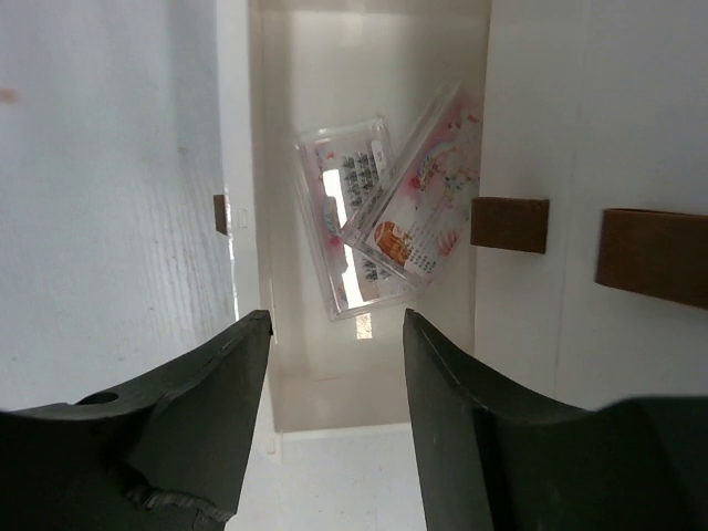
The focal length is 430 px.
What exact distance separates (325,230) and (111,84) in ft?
0.50

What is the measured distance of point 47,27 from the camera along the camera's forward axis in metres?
0.24

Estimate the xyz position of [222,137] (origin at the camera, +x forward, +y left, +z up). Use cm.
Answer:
(19.6, 6.0, 6.1)

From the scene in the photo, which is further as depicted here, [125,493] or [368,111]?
[368,111]

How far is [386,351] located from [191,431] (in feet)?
0.78

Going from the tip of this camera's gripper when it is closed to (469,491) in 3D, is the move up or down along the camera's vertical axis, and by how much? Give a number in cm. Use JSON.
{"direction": "down", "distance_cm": 2.0}

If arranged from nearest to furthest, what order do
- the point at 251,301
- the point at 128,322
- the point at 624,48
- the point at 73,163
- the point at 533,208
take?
1. the point at 624,48
2. the point at 533,208
3. the point at 251,301
4. the point at 73,163
5. the point at 128,322

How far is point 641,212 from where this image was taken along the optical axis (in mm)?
105

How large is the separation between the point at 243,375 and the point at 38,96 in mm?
240

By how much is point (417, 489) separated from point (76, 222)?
0.31 metres

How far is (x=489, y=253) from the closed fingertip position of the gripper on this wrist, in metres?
0.10

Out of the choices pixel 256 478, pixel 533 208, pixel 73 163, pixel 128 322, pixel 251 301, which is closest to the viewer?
pixel 533 208

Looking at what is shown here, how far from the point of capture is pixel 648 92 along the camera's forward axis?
0.11 metres

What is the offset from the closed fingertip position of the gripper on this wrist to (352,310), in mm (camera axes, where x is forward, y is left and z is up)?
(150, -5, -10)

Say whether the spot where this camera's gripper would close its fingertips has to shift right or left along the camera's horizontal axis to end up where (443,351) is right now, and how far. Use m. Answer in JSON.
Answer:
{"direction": "right", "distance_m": 0.028}

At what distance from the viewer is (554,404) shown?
7.4cm

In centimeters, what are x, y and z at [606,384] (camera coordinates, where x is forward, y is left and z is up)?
(13.3, -7.8, -3.5)

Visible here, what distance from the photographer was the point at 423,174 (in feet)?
0.83

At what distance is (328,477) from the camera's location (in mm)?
327

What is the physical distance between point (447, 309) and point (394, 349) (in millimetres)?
47

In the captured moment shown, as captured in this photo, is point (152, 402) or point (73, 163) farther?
point (73, 163)

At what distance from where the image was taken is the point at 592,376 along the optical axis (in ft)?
0.46

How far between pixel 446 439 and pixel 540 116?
0.13 meters

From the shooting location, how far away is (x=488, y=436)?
61 mm

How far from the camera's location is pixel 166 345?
0.29m

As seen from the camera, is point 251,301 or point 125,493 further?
point 251,301

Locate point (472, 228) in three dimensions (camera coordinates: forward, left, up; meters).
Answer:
(0.187, -0.051, 0.019)
